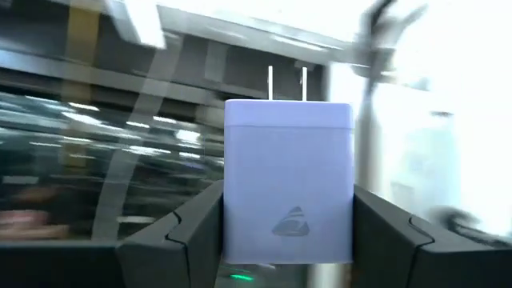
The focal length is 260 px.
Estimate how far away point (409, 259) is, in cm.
6.2
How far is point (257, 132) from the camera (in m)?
0.082
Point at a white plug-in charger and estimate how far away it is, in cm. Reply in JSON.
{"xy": [289, 153], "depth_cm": 8.2}
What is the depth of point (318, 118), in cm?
8.3
